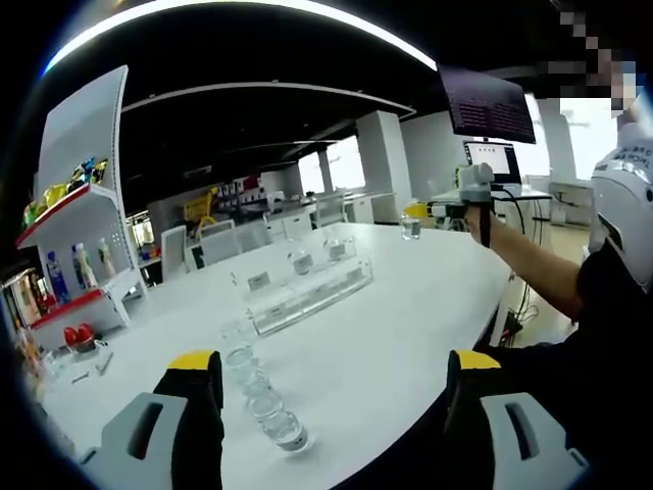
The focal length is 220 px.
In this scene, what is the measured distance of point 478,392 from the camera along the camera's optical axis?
0.199 feet

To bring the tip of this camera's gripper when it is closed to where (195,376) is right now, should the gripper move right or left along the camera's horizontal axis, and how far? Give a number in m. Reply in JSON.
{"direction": "left", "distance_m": 0.060}

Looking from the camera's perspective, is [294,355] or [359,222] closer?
[294,355]

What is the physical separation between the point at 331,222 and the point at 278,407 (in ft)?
9.715

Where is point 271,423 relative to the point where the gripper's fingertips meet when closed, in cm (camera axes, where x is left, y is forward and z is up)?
(5.6, 2.6, -11.6)

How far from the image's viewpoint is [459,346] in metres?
0.282

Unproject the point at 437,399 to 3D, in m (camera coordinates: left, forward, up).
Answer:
(-0.136, 0.208, -0.197)

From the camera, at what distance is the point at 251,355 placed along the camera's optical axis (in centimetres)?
23.7

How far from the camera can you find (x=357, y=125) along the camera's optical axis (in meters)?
4.427

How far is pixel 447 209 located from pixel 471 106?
73.6 centimetres

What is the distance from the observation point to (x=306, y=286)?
496mm

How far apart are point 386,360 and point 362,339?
0.071m

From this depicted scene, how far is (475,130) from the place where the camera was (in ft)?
2.242

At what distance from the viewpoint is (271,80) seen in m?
2.095

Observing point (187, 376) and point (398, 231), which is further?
point (398, 231)

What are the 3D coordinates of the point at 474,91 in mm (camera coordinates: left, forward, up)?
(-652, 627, 725)

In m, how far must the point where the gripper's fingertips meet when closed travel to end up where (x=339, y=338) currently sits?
0.281

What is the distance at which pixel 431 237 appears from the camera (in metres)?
0.863

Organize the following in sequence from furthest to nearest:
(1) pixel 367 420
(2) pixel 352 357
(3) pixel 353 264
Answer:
(3) pixel 353 264
(2) pixel 352 357
(1) pixel 367 420

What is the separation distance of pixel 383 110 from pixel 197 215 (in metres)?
4.282

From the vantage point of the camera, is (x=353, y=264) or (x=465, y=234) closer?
(x=353, y=264)

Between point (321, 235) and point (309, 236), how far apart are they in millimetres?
85

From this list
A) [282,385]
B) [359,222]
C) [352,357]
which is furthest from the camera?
[359,222]

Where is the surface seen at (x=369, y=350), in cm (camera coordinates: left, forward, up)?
(-6.1, 33.2, -17.1)

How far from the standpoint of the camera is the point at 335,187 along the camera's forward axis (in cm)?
601.5

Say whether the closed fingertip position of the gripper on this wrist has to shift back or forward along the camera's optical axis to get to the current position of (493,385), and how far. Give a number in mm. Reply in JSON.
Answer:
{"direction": "back", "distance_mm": 64}

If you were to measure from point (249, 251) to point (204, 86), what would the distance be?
240.0 centimetres
